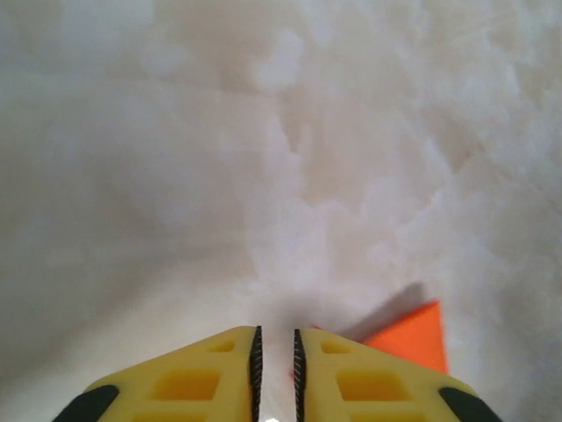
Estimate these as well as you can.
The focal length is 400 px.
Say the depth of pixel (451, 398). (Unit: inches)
2.4 inches.

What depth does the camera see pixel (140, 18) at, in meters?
0.106 meters.

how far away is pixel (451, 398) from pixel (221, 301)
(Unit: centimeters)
7.4 centimeters.

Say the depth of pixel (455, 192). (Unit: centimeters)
18.9 centimeters.

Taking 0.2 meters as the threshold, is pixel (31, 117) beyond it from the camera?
No.

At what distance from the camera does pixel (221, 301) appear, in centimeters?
12.1 centimeters.

